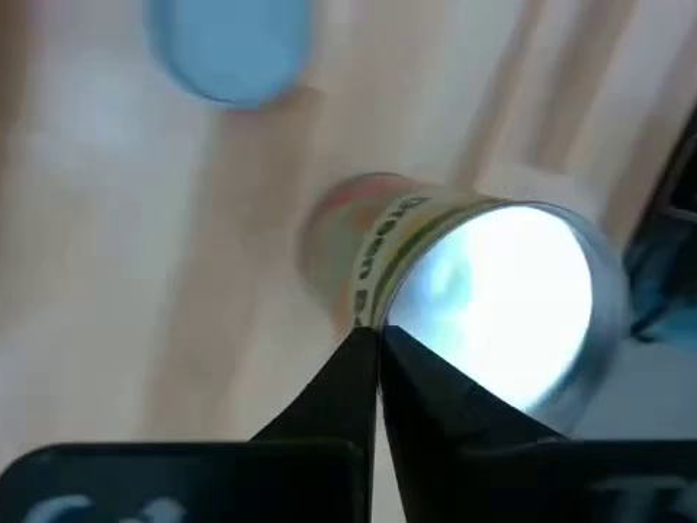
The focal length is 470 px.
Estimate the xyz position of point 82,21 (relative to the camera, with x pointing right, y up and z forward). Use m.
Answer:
(-0.116, 0.104, 0.199)

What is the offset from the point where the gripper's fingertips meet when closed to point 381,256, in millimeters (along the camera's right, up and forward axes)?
(2, 22, 18)

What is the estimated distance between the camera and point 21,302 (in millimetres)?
227

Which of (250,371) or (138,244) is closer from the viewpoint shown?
(138,244)

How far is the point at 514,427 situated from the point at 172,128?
0.204 m

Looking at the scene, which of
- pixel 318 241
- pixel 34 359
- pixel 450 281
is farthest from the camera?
pixel 34 359

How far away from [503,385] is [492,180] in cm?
13.7

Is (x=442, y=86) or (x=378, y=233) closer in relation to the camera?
(x=378, y=233)

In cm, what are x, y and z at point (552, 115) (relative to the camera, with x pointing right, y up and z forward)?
(10.3, 7.4, 24.1)

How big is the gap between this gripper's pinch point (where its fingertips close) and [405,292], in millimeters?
21

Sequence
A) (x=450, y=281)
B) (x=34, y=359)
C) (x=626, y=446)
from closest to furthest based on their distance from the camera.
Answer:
(x=626, y=446) < (x=450, y=281) < (x=34, y=359)

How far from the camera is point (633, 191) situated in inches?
10.15

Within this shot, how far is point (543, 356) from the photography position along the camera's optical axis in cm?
13.7

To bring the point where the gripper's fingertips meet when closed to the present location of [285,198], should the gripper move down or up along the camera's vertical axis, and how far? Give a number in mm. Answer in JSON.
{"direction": "up", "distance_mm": 51}

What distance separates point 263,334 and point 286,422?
191 mm

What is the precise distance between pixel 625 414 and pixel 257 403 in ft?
0.737

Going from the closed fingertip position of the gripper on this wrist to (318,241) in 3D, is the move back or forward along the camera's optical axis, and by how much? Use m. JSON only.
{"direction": "forward", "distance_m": 0.102}

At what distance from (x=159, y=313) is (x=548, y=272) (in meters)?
0.188

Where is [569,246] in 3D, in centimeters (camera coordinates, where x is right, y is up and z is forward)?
(6.0, 0.4, 12.9)

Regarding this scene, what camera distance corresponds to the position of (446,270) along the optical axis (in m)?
0.126

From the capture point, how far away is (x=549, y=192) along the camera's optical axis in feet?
0.826

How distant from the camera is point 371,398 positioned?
71 mm

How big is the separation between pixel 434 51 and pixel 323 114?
0.199ft

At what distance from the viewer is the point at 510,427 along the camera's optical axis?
0.202 feet

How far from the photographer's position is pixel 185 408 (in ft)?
0.833

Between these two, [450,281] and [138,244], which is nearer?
[450,281]

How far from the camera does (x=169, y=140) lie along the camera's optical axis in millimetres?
217
